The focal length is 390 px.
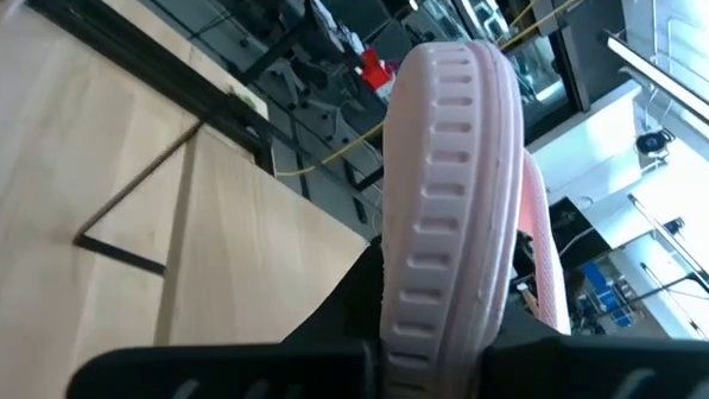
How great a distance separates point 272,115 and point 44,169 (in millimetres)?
2876

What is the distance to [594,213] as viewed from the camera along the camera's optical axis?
495.8 centimetres

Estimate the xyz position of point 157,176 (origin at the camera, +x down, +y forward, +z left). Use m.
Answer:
(-0.025, 0.416, 0.210)

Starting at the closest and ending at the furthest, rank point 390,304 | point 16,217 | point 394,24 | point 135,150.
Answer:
point 390,304, point 16,217, point 135,150, point 394,24

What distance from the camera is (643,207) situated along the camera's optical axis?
4664 millimetres

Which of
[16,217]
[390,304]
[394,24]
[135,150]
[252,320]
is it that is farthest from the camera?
[394,24]

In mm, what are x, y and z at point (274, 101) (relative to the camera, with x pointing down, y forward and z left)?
(-825, 3267, 668)

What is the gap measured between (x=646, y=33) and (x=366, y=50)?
3.466 m

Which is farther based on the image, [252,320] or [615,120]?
[615,120]

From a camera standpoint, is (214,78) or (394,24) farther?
(394,24)

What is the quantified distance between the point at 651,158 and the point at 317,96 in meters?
4.252

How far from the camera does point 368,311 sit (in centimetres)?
6.9

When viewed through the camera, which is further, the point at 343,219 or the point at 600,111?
the point at 600,111

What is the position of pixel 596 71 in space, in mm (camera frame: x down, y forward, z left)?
(-1641, 4783, -3114)

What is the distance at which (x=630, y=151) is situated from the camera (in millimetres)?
4875

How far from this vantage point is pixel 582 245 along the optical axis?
2.984 meters

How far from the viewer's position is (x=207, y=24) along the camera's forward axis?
2.993 metres

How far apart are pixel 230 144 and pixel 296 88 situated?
10.246 feet

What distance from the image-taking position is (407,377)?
0.202 feet

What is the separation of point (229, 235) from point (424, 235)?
7.10 inches

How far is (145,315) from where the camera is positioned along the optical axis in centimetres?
31.8

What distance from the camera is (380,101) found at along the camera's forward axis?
2570 millimetres
